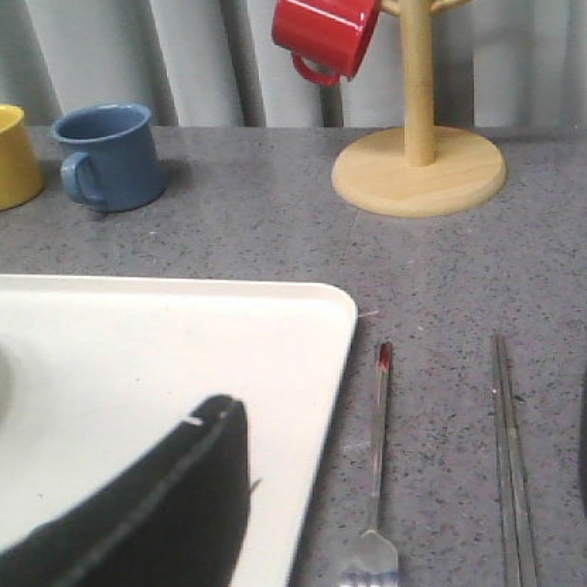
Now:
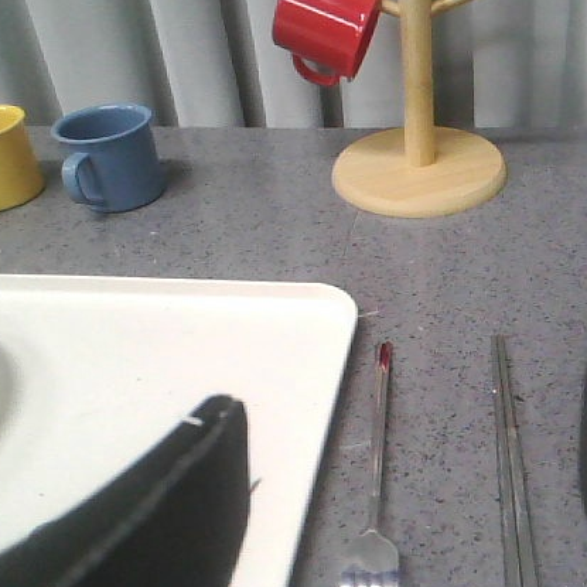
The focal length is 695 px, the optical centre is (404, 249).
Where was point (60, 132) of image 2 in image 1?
[59, 132]
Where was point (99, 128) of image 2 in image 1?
[98, 127]
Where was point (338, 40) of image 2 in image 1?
[338, 39]
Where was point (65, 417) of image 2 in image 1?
[64, 418]
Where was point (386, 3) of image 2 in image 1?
[386, 3]
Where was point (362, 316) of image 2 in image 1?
[362, 316]
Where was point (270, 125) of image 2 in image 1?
[270, 124]
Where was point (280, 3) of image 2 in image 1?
[280, 2]
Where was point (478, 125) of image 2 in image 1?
[478, 124]
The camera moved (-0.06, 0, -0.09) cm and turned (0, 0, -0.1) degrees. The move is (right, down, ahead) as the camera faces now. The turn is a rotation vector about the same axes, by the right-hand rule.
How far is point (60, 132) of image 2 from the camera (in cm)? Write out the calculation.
Match in image 1: (59, 132)
Lens distortion: small
Corrected for the turn = (59, 132) rotated by (0, 0, 0.1) degrees = (59, 131)
Shift in x = 59 - 60 = -1 px, too small to triangulate
Estimated depth ~ 54.8 cm
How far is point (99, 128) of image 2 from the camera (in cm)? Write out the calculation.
Match in image 1: (98, 127)
Lens distortion: small
Corrected for the turn = (98, 127) rotated by (0, 0, 0.1) degrees = (98, 126)
Shift in y = 126 - 128 = -2 px, too small to triangulate
Estimated depth ~ 58.1 cm
